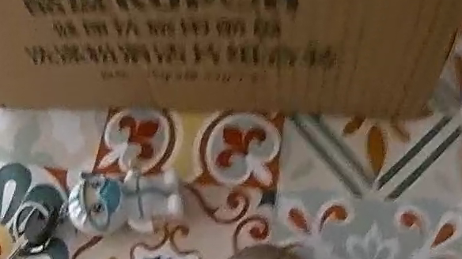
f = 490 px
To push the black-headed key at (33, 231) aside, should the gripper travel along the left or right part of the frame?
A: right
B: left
B
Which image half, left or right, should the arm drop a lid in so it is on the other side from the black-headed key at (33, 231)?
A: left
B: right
B
